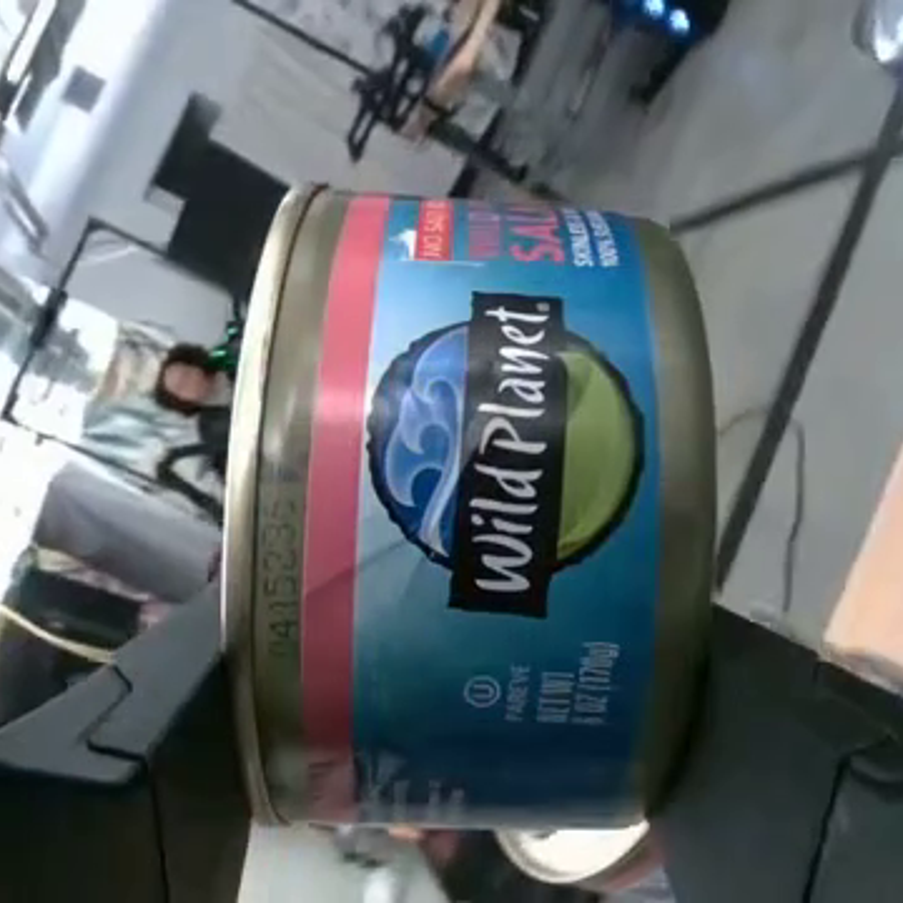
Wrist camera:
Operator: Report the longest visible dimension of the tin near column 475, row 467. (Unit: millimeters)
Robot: 68 mm
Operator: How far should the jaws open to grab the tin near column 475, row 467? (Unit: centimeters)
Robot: 4.7 cm
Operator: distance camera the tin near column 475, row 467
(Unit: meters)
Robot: 0.076 m
